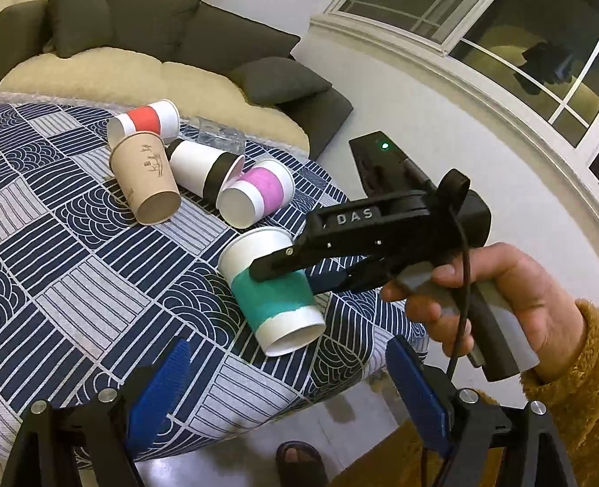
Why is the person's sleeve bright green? The sleeve isn't bright green; it's a fuzzy golden brown.
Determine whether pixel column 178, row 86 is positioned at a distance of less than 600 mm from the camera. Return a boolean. False
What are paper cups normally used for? Holding drinks
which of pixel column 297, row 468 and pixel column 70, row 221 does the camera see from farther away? pixel column 297, row 468
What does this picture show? A person is using a black hand-held gripper to grasp a cup with a teal band over a table with a navy and white patterned cloth, with more cups lying on it and a sofa behind.
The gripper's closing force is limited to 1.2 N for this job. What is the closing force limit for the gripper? 1.2 N
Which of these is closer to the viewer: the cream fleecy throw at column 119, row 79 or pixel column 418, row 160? cream fleecy throw at column 119, row 79
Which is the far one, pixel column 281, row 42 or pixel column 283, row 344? pixel column 281, row 42
